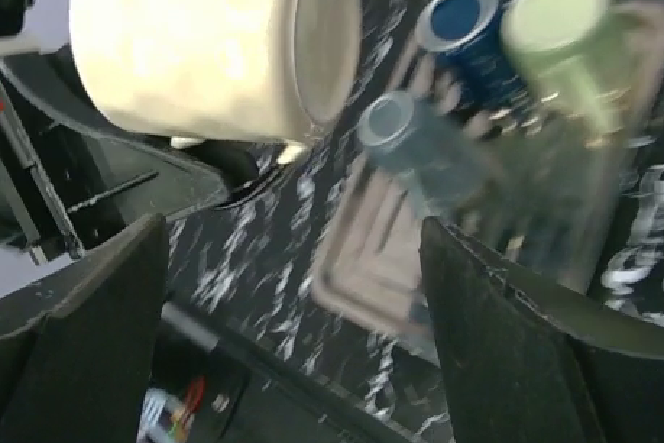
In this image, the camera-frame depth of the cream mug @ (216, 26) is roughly 18.0 centimeters.
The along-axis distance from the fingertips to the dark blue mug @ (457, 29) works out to 32.2 centimeters.
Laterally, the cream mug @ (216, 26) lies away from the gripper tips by 2.5 centimeters to the left.
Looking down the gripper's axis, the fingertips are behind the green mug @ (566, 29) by 26.1 centimeters.
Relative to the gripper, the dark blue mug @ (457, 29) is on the right.
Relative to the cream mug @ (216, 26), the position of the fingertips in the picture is lower.
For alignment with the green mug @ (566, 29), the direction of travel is right.
